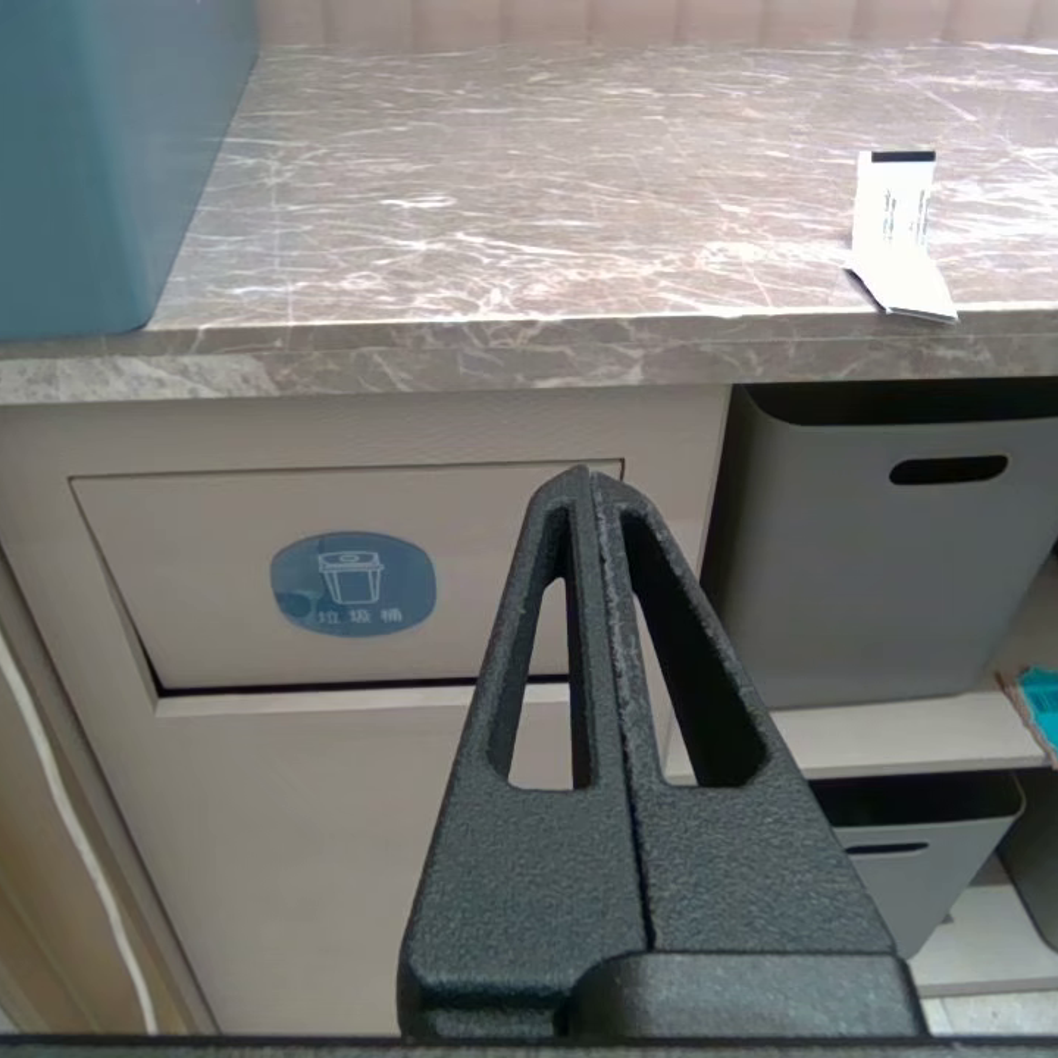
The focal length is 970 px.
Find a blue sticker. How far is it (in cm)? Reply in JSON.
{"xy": [353, 578], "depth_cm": 59.6}
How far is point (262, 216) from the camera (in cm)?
52.4
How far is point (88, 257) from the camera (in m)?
0.394
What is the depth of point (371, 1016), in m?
0.988
